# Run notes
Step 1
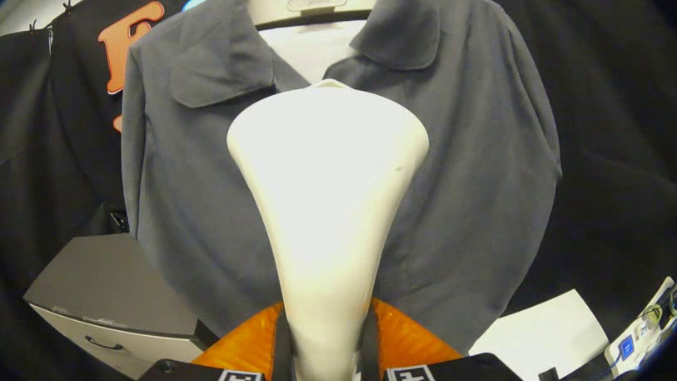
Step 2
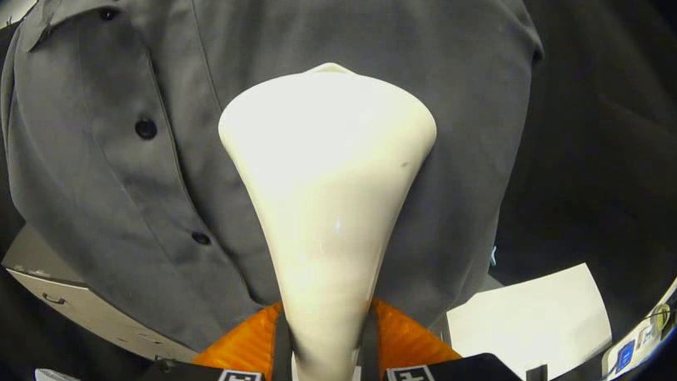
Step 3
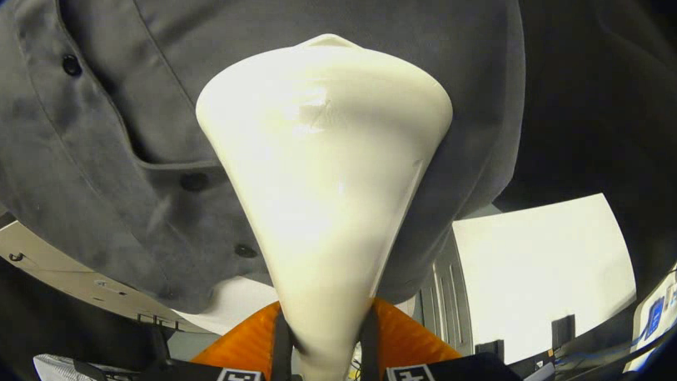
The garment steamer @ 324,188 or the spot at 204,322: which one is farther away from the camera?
the spot at 204,322
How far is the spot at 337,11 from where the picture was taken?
about 0.097 m
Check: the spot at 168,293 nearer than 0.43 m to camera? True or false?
true
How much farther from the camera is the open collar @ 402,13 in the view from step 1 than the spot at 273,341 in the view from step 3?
0.076 m
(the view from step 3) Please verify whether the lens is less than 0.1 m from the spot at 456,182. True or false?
false
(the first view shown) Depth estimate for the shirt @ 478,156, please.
about 0.224 m
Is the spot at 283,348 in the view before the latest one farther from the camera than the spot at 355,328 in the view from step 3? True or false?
false
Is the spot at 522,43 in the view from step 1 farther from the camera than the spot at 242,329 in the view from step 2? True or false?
true
